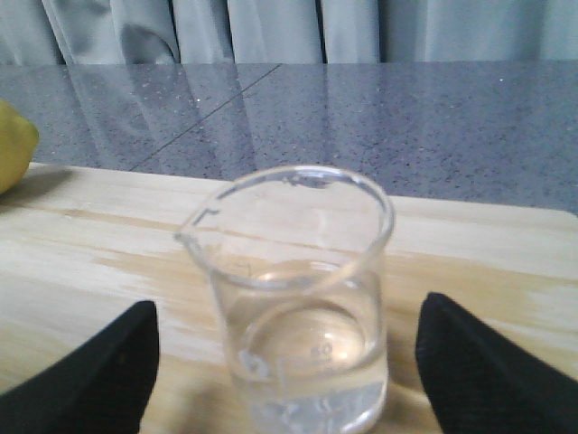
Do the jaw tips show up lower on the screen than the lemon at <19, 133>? yes
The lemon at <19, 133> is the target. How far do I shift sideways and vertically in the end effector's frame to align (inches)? left by 6.0 inches and up by 0.9 inches
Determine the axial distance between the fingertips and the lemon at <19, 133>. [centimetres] 15.2 centimetres
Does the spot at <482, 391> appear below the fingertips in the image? yes
